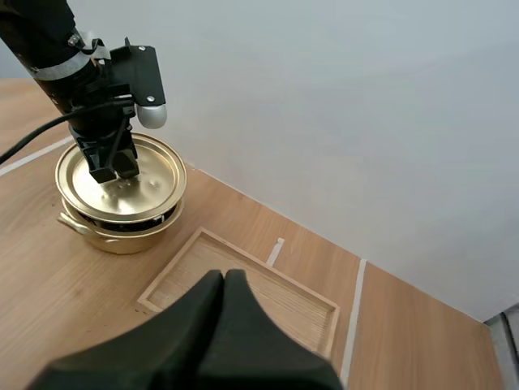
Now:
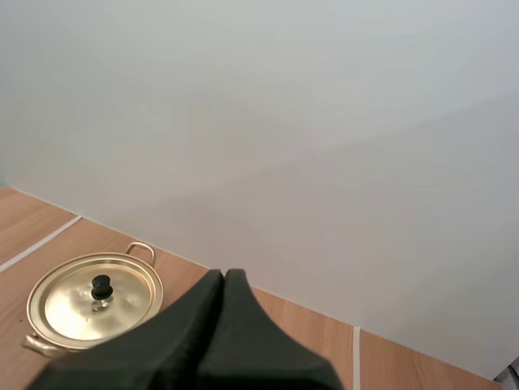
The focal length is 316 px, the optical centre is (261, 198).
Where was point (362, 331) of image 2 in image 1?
[368, 263]
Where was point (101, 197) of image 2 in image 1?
hidden
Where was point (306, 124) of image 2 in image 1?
[354, 40]
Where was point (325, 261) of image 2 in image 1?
[346, 191]
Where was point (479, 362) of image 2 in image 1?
[474, 306]
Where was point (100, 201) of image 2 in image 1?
hidden
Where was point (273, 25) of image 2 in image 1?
out of view
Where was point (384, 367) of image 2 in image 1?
[384, 297]
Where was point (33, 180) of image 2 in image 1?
hidden
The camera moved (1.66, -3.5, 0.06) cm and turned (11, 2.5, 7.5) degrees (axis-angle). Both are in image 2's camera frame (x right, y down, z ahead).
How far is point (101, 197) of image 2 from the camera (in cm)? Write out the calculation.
Same point in image 1: hidden, so can't triangulate
Estimated depth ≈ 63.4 cm
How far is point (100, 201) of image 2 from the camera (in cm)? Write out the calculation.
Same point in image 1: hidden, so can't triangulate
Estimated depth ≈ 63.9 cm
